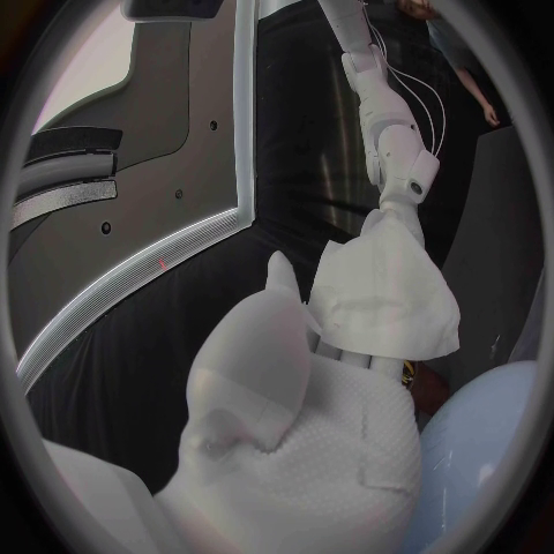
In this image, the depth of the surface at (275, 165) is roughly 130 cm.
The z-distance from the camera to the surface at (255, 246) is 147 cm.
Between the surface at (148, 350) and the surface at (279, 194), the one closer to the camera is the surface at (148, 350).
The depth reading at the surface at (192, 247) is 133 cm.
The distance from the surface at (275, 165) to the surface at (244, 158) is 31 cm.
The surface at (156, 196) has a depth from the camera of 92 cm.
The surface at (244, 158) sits 132 cm from the camera.
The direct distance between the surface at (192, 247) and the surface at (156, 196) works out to 50 cm.
